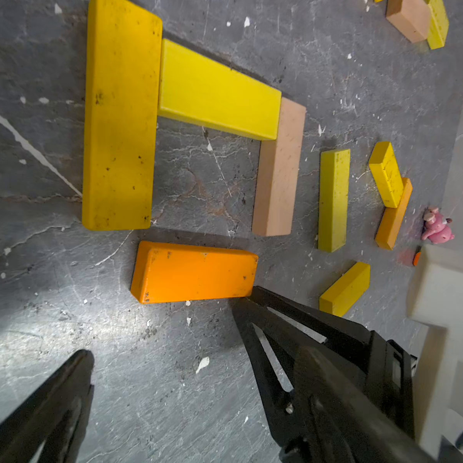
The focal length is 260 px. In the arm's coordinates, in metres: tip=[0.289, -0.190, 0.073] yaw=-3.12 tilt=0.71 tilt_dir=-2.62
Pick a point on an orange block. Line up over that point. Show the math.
Orange block: at (179, 272)
Spot straight below the gripper: (129, 306)
Error right in the image ≈ 0.023 m
Error up in the image ≈ 0.017 m
Image right, in the arm's axes = (cos(yaw), sin(yaw)) = (cos(-3.12), sin(-3.12)) = (-1.000, -0.022)
Image up, in the arm's axes = (-sin(yaw), cos(yaw)) = (0.022, -1.000)
Move = error right · image right + error up · image up = 0.023 · (-1.000, -0.022) + 0.017 · (0.022, -1.000) = (-0.023, -0.018) m
Goal = tip + move = (0.289, -0.190) + (-0.023, -0.018) = (0.266, -0.208) m
Distance to move = √((-0.023)² + (-0.018)²) = 0.029 m
Already lined up (within 0.02 m)? 0.029 ≥ 0.02, so no
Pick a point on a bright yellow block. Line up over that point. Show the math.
Bright yellow block: at (333, 159)
Spot straight below the gripper: (129, 306)
Error right in the image ≈ 0.184 m
Error up in the image ≈ 0.080 m
Image right, in the arm's axes = (cos(yaw), sin(yaw)) = (cos(-3.12), sin(-3.12)) = (-1.000, -0.022)
Image up, in the arm's axes = (-sin(yaw), cos(yaw)) = (0.022, -1.000)
Move = error right · image right + error up · image up = 0.184 · (-1.000, -0.022) + 0.080 · (0.022, -1.000) = (-0.182, -0.084) m
Goal = tip + move = (0.289, -0.190) + (-0.182, -0.084) = (0.107, -0.274) m
Distance to move = √((-0.182)² + (-0.084)²) = 0.200 m
Already lined up (within 0.02 m)? 0.200 ≥ 0.02, so no
